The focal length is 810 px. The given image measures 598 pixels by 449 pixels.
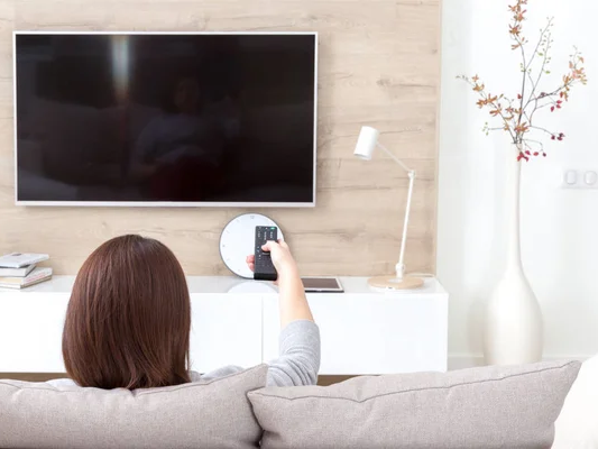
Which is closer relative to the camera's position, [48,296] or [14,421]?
[14,421]

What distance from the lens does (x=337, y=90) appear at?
366 centimetres

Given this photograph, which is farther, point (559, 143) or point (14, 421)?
point (559, 143)

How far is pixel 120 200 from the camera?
3689 millimetres

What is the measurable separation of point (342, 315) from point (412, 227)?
0.61m

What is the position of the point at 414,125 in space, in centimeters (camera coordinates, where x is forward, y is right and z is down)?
(369, 53, -45)

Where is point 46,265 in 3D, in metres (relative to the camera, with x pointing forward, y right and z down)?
(3.76, -1.18, 0.19)

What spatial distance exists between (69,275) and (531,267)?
7.15ft

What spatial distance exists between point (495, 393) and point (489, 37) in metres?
2.82

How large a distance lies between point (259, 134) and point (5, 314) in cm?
134

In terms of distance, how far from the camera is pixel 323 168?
3.71m

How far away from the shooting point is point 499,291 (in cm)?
356

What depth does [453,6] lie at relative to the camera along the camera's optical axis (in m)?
3.72

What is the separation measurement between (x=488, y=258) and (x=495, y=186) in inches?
13.4

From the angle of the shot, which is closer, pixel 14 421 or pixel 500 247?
pixel 14 421

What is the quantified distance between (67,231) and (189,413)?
8.91ft

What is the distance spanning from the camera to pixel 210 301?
3.39m

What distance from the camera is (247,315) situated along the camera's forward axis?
3.40m

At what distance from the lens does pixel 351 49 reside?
365cm

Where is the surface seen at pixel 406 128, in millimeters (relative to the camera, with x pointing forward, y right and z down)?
(3688, 490, -437)

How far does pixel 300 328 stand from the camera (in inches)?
62.3
